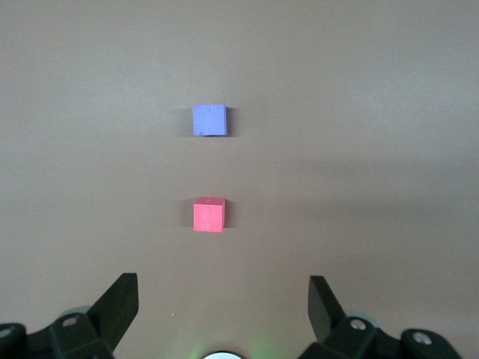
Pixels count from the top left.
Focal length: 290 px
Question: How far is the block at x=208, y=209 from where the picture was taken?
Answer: Around 23.6 inches

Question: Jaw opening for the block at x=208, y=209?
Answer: Around 2.5 inches

